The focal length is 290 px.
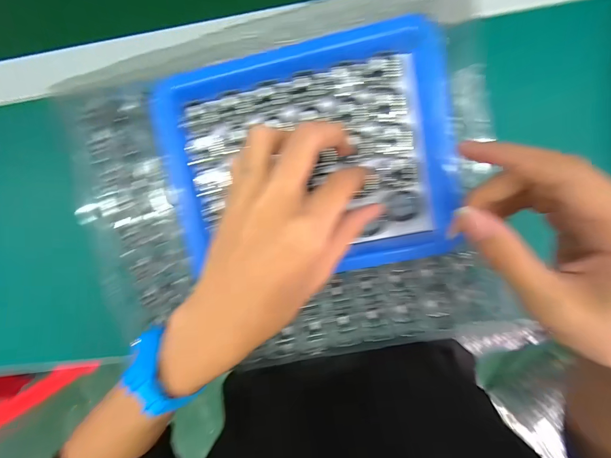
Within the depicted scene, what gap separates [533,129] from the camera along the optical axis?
38.6 cm

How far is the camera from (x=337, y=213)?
165 millimetres

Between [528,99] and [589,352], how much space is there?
346 mm

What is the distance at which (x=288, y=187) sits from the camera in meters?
0.16

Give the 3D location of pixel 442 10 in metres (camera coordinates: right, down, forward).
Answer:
(0.111, -0.178, 0.246)

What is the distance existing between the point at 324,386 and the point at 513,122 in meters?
0.44

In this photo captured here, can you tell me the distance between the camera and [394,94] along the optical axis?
23.2 centimetres

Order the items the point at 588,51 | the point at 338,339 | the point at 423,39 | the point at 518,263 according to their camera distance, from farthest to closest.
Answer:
the point at 588,51 > the point at 338,339 > the point at 423,39 > the point at 518,263

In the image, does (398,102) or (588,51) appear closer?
(398,102)

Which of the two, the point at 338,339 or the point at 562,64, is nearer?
the point at 338,339

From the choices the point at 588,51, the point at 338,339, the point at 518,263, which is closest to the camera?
the point at 518,263

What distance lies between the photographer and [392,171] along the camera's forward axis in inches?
9.47

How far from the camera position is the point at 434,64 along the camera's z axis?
22.4 cm

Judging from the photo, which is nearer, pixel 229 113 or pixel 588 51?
pixel 229 113

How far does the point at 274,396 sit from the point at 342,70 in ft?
1.18

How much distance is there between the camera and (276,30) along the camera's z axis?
10.02 inches

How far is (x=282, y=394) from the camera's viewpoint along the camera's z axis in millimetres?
360

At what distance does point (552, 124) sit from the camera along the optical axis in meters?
0.36

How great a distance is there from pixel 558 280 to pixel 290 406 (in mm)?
317

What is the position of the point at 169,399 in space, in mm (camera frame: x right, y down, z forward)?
(-88, 111, 185)

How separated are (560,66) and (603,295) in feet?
1.08

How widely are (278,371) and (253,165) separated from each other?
300 millimetres

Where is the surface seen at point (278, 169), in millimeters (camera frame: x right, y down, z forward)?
(-15, -33, 161)
